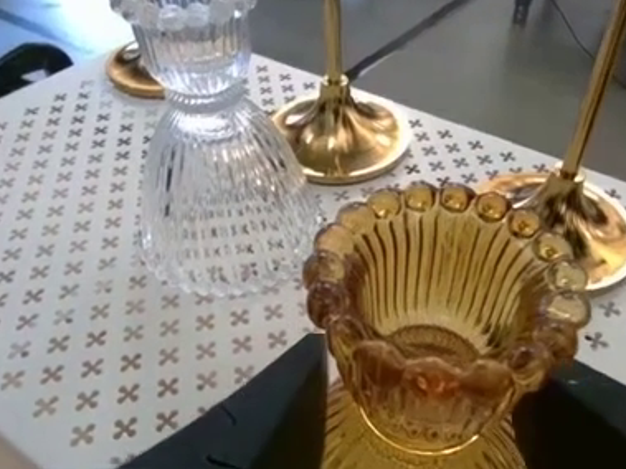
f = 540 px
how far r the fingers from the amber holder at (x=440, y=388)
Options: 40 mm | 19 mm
40 mm
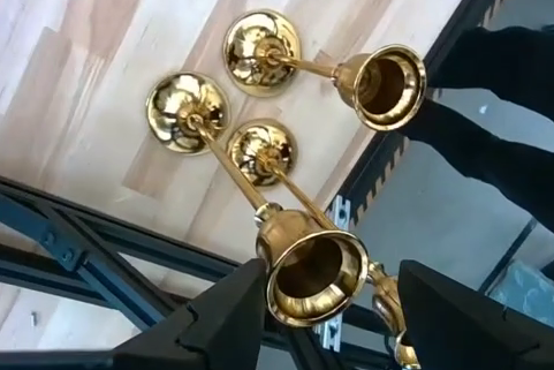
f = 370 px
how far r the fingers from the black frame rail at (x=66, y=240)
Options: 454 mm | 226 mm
226 mm
